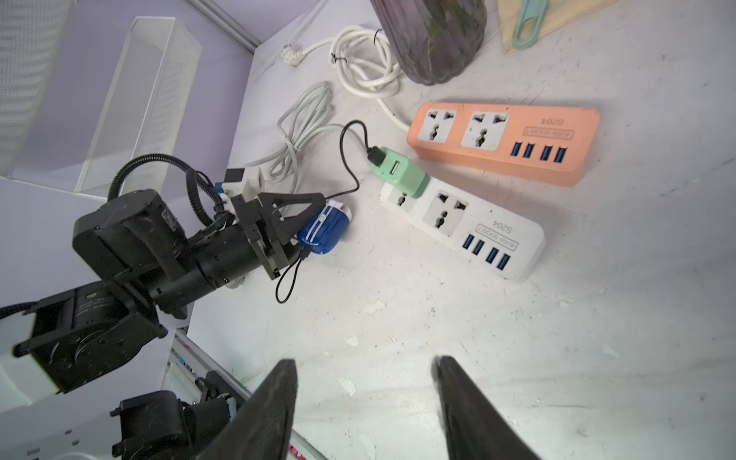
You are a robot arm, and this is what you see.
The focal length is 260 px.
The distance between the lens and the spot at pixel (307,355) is 355 mm.
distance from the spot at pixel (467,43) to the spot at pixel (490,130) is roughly 115 mm
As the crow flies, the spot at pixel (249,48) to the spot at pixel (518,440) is 907 mm.
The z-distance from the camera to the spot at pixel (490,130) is 237 mm.
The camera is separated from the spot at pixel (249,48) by 722 mm.
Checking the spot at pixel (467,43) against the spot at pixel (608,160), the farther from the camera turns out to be the spot at pixel (467,43).
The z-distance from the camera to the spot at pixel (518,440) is 60 mm.
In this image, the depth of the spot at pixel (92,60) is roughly 493 mm.
